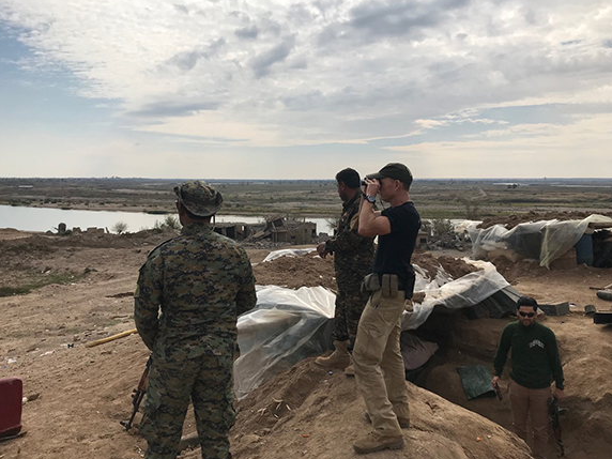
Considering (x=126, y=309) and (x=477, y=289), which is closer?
(x=477, y=289)

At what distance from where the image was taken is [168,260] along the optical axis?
2580 mm

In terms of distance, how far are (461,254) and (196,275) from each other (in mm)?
17300

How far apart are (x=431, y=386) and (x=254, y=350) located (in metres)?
2.15

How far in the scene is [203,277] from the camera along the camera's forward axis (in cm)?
262

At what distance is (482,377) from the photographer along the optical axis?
5.35 metres

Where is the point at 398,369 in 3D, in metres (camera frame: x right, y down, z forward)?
(0.64, 0.96, 3.25)

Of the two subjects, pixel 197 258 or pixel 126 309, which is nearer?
pixel 197 258

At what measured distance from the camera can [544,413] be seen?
421cm

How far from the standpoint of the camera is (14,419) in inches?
166

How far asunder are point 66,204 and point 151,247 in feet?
160

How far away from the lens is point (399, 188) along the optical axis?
305 centimetres

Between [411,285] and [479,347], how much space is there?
3.10m

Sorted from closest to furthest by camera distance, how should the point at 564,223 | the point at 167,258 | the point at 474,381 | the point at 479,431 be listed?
the point at 167,258 → the point at 479,431 → the point at 474,381 → the point at 564,223

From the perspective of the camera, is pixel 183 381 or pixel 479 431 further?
pixel 479 431

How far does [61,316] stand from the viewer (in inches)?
369

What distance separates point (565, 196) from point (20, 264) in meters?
77.4

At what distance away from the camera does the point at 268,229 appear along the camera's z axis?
72.4 feet

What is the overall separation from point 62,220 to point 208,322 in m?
42.8

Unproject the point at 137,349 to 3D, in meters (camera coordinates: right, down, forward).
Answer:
(-2.33, 1.65, 6.51)

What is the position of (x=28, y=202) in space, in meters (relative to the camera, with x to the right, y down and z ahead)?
(-36.12, -3.48, 61.04)

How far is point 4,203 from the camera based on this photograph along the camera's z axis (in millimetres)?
59278

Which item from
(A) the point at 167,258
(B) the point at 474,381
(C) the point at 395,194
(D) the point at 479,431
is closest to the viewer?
(A) the point at 167,258
